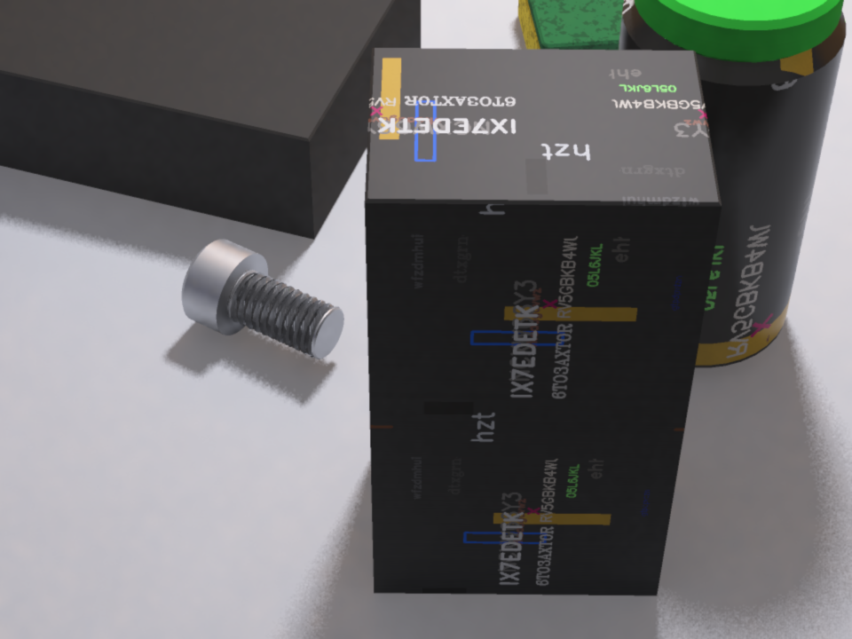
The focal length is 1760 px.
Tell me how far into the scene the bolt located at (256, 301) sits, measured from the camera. It's 608 mm away.
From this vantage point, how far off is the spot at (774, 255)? That's 580 mm.
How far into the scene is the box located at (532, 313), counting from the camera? The depth is 461 mm.
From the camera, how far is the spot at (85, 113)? I'd say 656 mm.
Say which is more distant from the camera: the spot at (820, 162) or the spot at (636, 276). Farther: the spot at (820, 162)
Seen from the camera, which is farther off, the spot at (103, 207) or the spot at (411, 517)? I think the spot at (103, 207).
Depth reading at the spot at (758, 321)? I'd say 601 mm.
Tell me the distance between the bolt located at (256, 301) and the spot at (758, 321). It comes to 172 mm.
